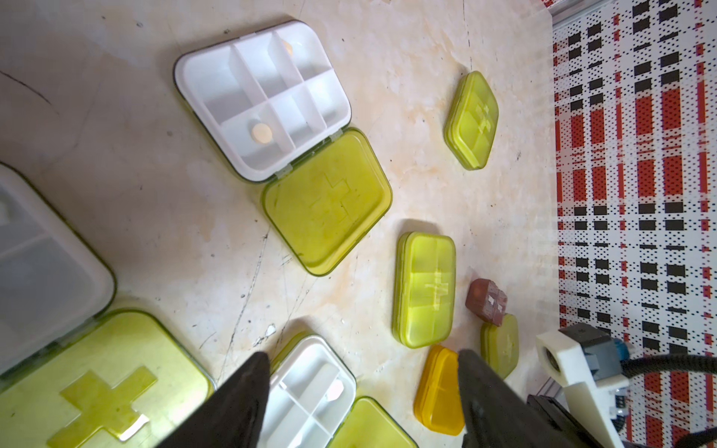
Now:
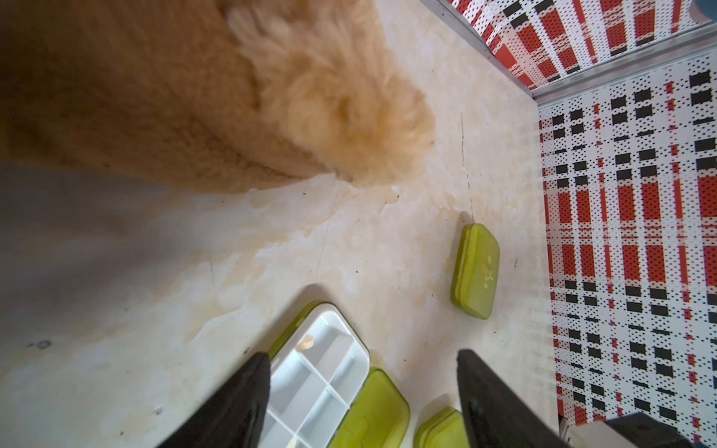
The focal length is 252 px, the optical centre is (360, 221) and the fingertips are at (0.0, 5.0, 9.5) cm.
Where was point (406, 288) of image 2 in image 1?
[396, 93]
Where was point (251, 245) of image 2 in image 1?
out of view
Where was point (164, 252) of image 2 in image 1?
out of view
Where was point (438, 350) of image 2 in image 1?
[427, 177]
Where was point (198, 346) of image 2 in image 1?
out of view
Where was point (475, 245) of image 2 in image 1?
[472, 88]
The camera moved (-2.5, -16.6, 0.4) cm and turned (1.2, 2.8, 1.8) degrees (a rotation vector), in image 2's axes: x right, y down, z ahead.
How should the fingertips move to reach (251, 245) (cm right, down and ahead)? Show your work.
In image 1: out of view, so can't triangulate
Depth ≈ 14.6 cm
Right of the camera = (x - centre x) × depth / focal length = (251 - 360) × 14.6 / 252 = -6.3 cm
Down from the camera = (y - centre y) × depth / focal length = (245 - 221) × 14.6 / 252 = 1.4 cm
Offset = (right, down, depth) - fingertips = (-6.3, 1.4, 14.6) - (0.0, 5.0, 9.5) = (-6.3, -3.6, 5.1) cm
Is that point where the fingertips would close? no
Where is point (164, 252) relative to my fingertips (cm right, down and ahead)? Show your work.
In image 1: out of view, so can't triangulate
Depth ≈ 12.0 cm
Right of the camera = (x - centre x) × depth / focal length = (164 - 360) × 12.0 / 252 = -9.3 cm
Down from the camera = (y - centre y) × depth / focal length = (252 - 221) × 12.0 / 252 = 1.5 cm
Offset = (right, down, depth) - fingertips = (-9.3, 1.5, 12.0) - (0.0, 5.0, 9.5) = (-9.3, -3.5, 2.5) cm
Is that point where the fingertips would close? no
